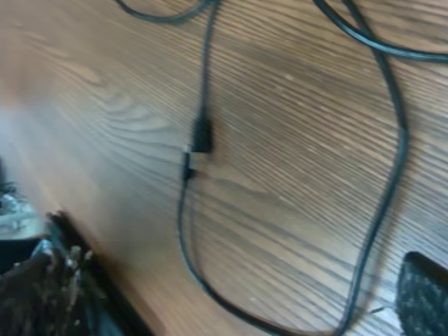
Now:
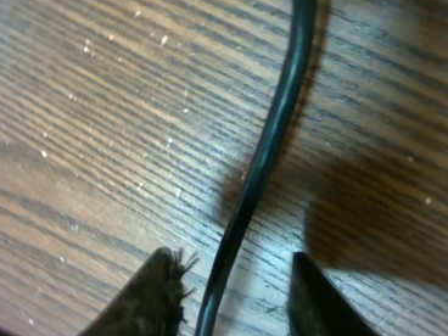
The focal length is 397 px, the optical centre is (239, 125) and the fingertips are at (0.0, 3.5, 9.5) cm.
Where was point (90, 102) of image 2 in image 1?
[309, 174]
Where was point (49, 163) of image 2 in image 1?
[283, 203]
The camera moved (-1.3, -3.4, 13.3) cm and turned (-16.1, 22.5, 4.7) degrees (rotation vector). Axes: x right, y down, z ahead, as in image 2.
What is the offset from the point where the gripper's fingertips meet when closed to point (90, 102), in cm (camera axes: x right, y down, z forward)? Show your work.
Match in image 1: (309, 174)
Lens distortion: small
With the camera's turn undone = (309, 174) rotated by (16.1, -22.5, -4.7) degrees = (149, 61)
Disparity in x = 149 - 90 = 59 px
Pixels from centre = 149 - 239 = -90 px
Depth = (focal length * move right - pixels from centre * move ahead) / disparity = (397 * (-1.3) - (-90) * 13.3) / 59 = (-516.1 - (-1197)) / 59 = 680.9 / 59 = 11.5 cm
Right of the camera = (x - centre x) * depth / focal length = (90 - 239) * 11.5 / 397 = -4.3 cm
Down from the camera = (y - centre y) * depth / focal length = (102 - 125) * 11.5 / 397 = -0.7 cm
From the fingertips = (right, down, depth) - fingertips = (-4.3, -0.7, 11.5) - (0.0, 3.5, 9.5) = (-4.3, -4.2, 2.0) cm
Is that point where the fingertips would close? no
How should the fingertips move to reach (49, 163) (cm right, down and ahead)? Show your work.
Match in image 1: (283, 203)
Lens distortion: small
With the camera's turn undone = (283, 203) rotated by (16.1, -22.5, -4.7) degrees = (125, 92)
Disparity in x = 125 - 49 = 76 px
Pixels from centre = 125 - 239 = -114 px
Depth = (focal length * move right - pixels from centre * move ahead) / disparity = (397 * (-1.3) - (-114) * 13.3) / 76 = (-516.1 - (-1516.2)) / 76 = 1000.1 / 76 = 13.2 cm
Right of the camera = (x - centre x) * depth / focal length = (49 - 239) * 13.2 / 397 = -6.3 cm
Down from the camera = (y - centre y) * depth / focal length = (163 - 125) * 13.2 / 397 = 1.3 cm
From the fingertips = (right, down, depth) - fingertips = (-6.3, 1.3, 13.2) - (0.0, 3.5, 9.5) = (-6.3, -2.2, 3.7) cm
Is that point where the fingertips would close? no
